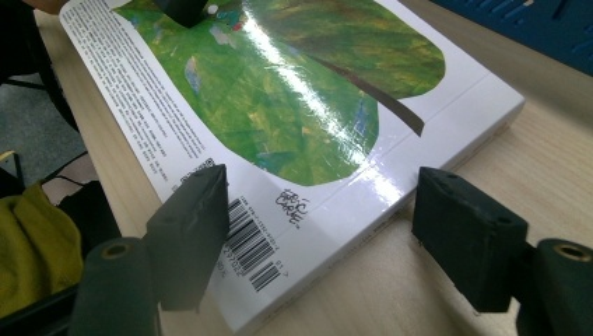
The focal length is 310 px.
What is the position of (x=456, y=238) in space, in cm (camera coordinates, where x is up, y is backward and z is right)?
(-1.7, -7.2, 3.8)

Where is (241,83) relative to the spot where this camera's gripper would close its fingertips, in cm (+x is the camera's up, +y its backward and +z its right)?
(3.8, -0.2, -2.9)

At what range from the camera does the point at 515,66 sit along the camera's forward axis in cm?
13.5

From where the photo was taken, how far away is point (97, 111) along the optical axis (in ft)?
0.604

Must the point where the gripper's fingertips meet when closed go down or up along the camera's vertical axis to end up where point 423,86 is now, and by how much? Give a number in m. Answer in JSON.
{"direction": "up", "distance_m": 0.034}

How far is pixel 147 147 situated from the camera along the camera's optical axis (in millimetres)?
113

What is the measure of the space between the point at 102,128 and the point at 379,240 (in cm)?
16.4

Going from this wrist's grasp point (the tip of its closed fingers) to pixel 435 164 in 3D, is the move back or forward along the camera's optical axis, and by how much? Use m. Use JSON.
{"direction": "back", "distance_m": 0.022}

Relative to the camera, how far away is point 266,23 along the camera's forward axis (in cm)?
13.2

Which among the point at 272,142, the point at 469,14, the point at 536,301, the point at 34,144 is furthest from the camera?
the point at 34,144

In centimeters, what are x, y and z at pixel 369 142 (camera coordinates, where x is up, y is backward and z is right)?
(0.8, -9.6, 2.3)

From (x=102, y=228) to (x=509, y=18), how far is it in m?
0.257

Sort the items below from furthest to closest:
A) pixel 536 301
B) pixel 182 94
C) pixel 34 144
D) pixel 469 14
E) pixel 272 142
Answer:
pixel 34 144 > pixel 469 14 > pixel 182 94 > pixel 272 142 > pixel 536 301

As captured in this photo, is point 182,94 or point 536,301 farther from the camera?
point 182,94

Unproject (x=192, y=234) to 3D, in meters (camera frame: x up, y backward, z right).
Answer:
(-0.015, -0.067, -0.023)

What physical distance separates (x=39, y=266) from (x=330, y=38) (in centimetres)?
23.1

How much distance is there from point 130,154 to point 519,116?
183 mm

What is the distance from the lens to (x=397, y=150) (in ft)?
0.307

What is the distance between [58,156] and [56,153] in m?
0.020

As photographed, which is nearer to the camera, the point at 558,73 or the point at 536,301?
the point at 536,301

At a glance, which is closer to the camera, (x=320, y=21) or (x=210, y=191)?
(x=210, y=191)

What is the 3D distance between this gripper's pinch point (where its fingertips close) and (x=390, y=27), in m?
0.065

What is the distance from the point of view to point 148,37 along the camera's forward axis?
0.147 metres

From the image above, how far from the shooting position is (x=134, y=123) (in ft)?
0.396

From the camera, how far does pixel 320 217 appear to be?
0.293 feet

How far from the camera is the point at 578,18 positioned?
0.117 metres

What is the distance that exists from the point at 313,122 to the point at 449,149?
0.043 meters
